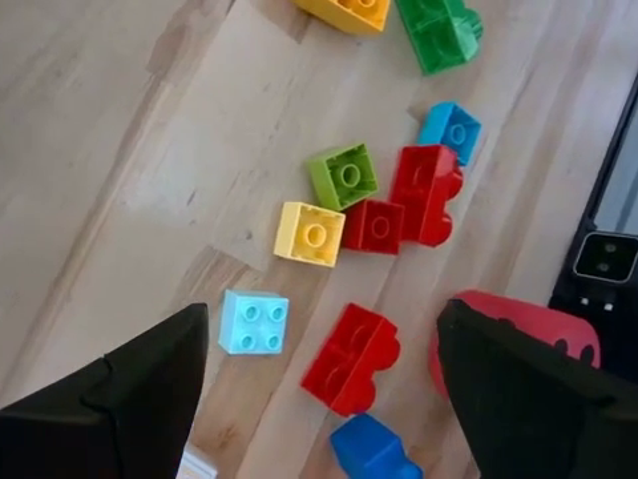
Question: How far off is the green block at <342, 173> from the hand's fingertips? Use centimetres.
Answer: 15.1

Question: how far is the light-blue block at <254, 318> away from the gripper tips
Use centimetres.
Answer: 12.7

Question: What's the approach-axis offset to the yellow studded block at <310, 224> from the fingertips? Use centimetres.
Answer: 13.7

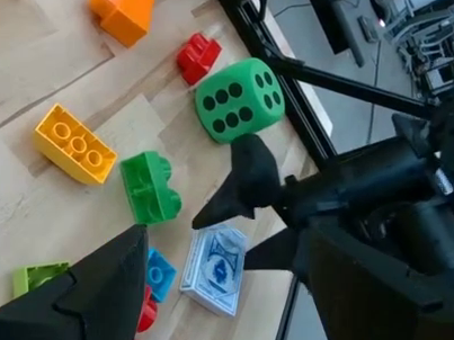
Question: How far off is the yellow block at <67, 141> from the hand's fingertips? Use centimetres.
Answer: 20.4

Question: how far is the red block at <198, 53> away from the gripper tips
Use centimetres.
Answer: 36.5

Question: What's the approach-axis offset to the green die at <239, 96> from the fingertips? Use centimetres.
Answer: 31.2

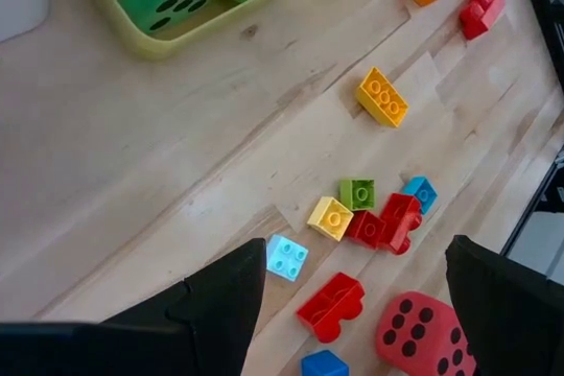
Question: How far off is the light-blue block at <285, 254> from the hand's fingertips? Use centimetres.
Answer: 20.2

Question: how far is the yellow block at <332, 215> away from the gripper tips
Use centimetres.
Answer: 22.1

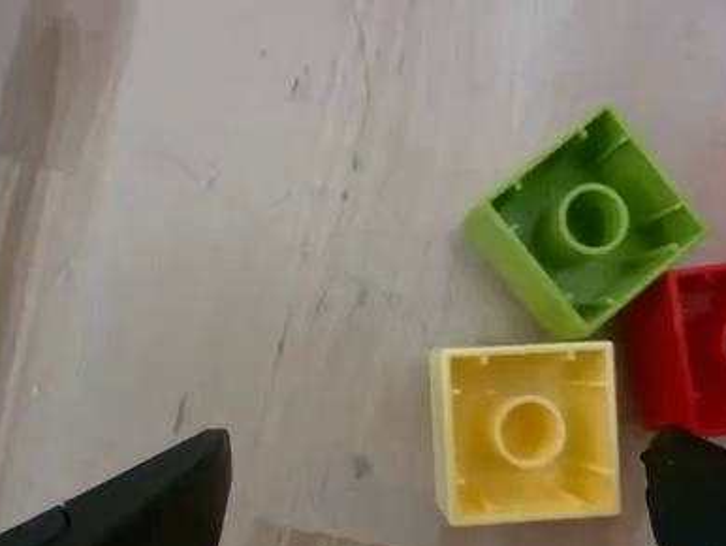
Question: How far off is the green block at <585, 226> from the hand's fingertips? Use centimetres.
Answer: 5.2

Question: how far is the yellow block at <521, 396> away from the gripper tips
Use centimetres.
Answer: 1.9

